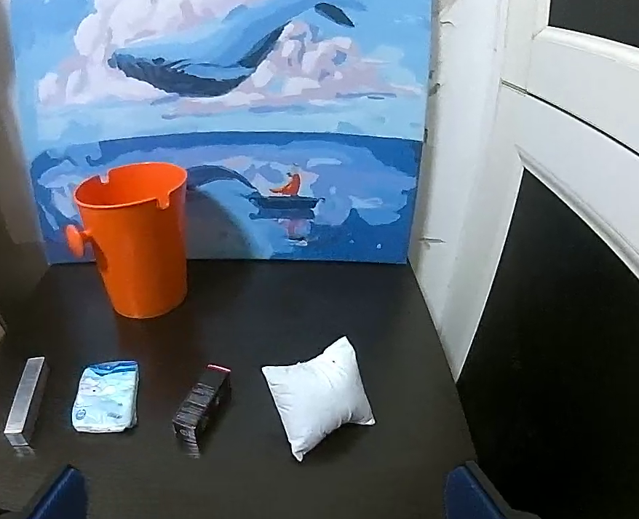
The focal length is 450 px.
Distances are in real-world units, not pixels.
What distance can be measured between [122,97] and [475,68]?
0.42 metres

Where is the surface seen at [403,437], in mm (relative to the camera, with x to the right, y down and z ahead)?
(75, 149, 360)

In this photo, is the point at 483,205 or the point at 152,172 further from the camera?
the point at 483,205

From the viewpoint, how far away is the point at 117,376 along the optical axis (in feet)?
1.24

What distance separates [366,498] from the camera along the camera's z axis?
12.02 inches

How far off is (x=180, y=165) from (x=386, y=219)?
26.0 centimetres

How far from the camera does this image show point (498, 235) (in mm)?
530

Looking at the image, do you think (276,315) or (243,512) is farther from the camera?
(276,315)

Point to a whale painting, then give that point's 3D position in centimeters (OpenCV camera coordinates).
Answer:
(223,108), at (-10.4, -17.7, 49.2)

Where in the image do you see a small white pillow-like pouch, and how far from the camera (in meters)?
[319, 395], 0.332 meters

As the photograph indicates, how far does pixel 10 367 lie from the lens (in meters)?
0.39

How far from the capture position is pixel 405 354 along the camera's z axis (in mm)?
450

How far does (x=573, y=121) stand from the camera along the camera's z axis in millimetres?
361

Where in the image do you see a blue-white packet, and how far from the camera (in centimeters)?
(106, 395), 35.8 centimeters

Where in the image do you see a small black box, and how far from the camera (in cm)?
(201, 410), 34.1 cm

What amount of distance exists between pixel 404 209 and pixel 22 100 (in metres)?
0.50

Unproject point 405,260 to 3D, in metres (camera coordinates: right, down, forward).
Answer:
(0.115, 0.000, 0.597)

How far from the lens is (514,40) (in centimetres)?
44.8

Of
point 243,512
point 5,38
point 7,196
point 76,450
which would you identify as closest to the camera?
point 243,512

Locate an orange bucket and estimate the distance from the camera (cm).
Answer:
(135,237), 40.9 cm

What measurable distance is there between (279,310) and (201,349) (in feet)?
0.33

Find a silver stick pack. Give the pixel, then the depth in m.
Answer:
(26, 397), 0.333 m

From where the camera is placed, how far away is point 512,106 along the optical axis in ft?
1.55
